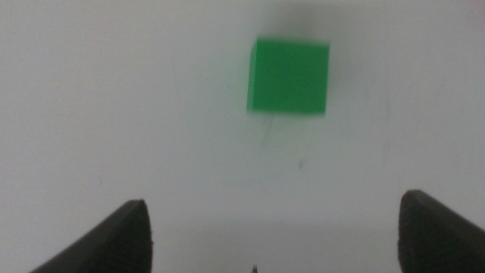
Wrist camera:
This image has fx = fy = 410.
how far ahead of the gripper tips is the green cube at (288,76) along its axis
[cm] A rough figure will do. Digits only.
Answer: 16
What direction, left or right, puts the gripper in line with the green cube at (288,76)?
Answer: right
